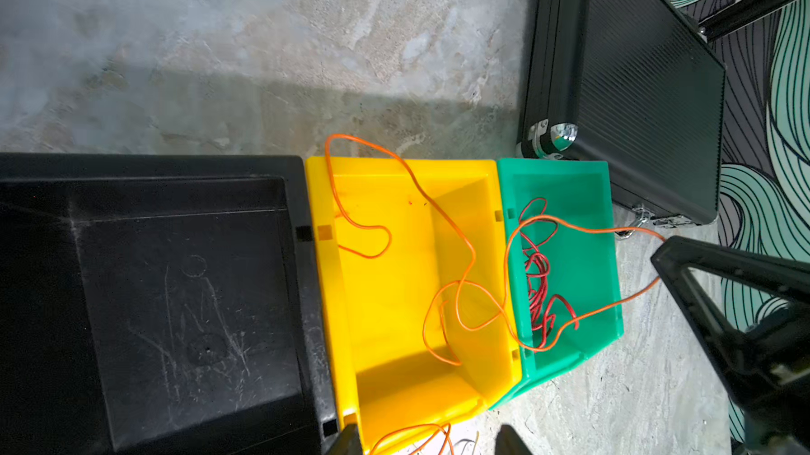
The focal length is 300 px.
Splitting the photo down the middle, which half would be safe to throw away if the part of the black bin located at 167,398 is needed, right or left?
[a] right
[b] left
Answer: a
Should the operator aim the camera further right or left to frame the black case located at 628,74 in the middle?
[a] right
[b] left
Answer: a
